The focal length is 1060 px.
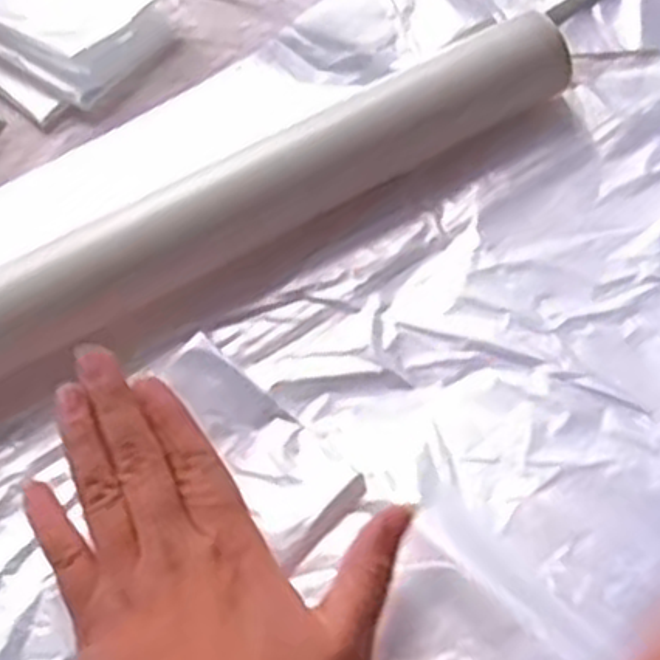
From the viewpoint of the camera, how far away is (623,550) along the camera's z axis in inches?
14.55

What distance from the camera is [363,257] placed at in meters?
0.431

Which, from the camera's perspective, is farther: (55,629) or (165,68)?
(165,68)

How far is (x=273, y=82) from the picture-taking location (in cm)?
48.0

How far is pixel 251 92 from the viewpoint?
1.568ft

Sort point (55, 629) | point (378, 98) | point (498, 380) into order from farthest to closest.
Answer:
point (378, 98) > point (498, 380) > point (55, 629)

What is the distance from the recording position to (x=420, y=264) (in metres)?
0.429

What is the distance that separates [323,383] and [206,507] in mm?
75

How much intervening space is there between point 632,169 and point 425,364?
12.7 cm

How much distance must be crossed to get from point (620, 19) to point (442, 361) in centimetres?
20.5

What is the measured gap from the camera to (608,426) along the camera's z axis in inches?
15.47

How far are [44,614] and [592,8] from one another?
1.192 ft

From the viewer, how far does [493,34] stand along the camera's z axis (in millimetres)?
448

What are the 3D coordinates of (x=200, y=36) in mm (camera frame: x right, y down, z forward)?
(-63, -143, 509)

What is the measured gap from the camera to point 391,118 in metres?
0.454

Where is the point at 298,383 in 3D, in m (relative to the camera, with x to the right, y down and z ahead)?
(-0.012, 0.020, 0.407)

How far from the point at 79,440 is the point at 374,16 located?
0.241m

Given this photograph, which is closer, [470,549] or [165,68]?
[470,549]

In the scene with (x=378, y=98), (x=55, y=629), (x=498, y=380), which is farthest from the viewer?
(x=378, y=98)

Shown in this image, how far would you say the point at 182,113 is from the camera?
0.473 m

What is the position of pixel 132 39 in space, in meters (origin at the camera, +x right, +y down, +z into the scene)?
(-0.092, -0.135, 0.485)

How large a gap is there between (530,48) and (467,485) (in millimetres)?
189
